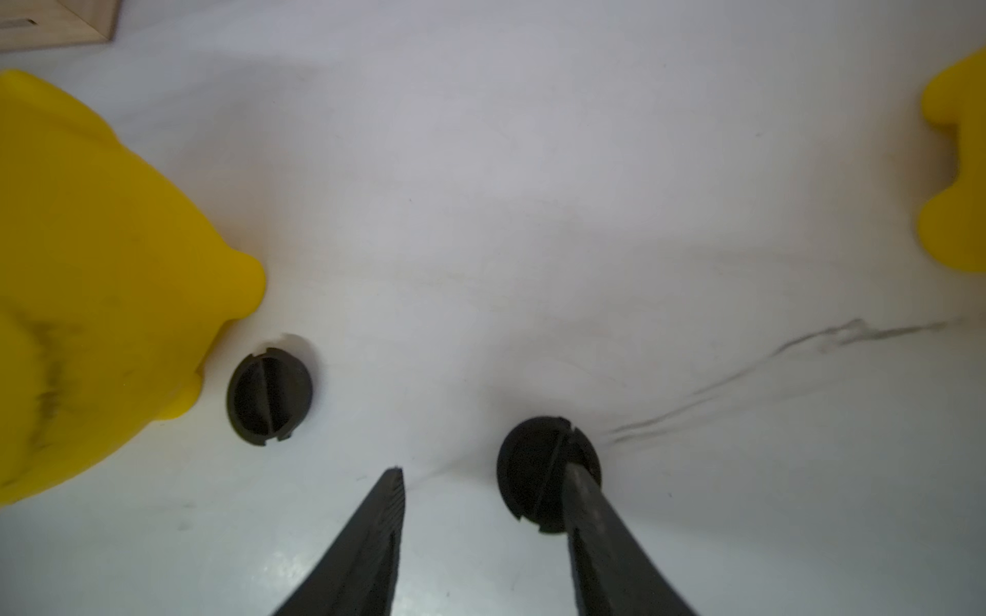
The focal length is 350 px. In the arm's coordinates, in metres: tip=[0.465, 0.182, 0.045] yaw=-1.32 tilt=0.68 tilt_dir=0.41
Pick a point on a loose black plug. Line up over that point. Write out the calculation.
Loose black plug: at (537, 470)
Where the gripper would land: (493, 466)
Offset right in the picture ≈ 0.016 m
Offset up in the picture ≈ -0.001 m
Picture right, in the arm's axes = (cos(yaw), sin(yaw)) = (cos(-1.32), sin(-1.32)) = (0.248, -0.969)
Picture up, in the arm's axes = (-sin(yaw), cos(yaw)) = (0.969, 0.248)
Move = offset right * picture right + offset up * picture up = 0.016 * (0.248, -0.969) + (-0.001) * (0.969, 0.248) = (0.003, -0.016) m
New position = tip + move = (0.465, 0.182) + (0.003, -0.016) = (0.468, 0.166) m
Length of the move = sqrt(0.003^2 + (-0.016)^2) = 0.016 m
Lined up before the move (within 0.02 m)? 0.016 < 0.02, so yes
